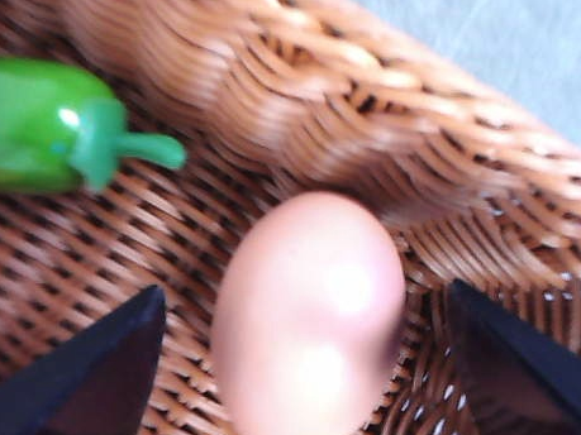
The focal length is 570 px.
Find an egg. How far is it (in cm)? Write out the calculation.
Position in the image: (312, 297)
Edge pixels: (215, 310), (399, 341)
Apparent size = sqrt((399 - 215)^2 + (341 - 310)^2) = 187 px
True size ≈ 4.3 cm
Depth = focal length * true size / apparent size = 570 * 4.3 / 187 = 13.1 cm
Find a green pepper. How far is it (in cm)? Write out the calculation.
Position in the image: (13, 124)
Edge pixels: (36, 193), (42, 61)
Apparent size = sqrt((42 - 36)^2 + (193 - 61)^2) = 132 px
True size ≈ 2.9 cm
Depth = focal length * true size / apparent size = 570 * 2.9 / 132 = 12.5 cm
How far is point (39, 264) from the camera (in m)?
0.16
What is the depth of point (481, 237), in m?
0.14
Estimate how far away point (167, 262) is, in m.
0.16
